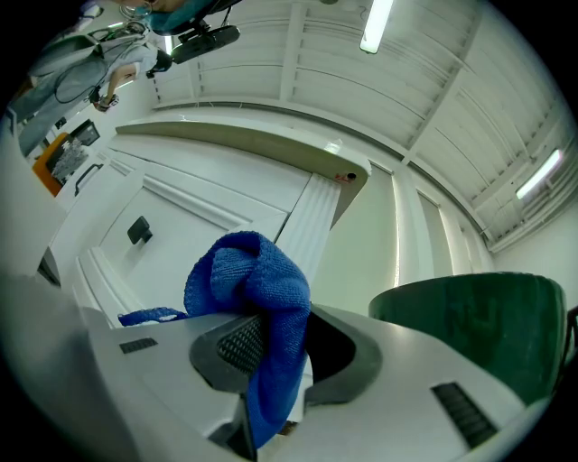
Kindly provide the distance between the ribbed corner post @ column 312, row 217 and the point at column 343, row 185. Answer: 3.7 inches.
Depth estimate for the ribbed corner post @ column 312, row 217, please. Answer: 6.5 inches.
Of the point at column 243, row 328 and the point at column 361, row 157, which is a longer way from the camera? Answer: The point at column 361, row 157.
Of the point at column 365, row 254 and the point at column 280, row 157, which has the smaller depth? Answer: The point at column 280, row 157.
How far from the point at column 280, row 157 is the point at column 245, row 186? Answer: 3.3 inches.
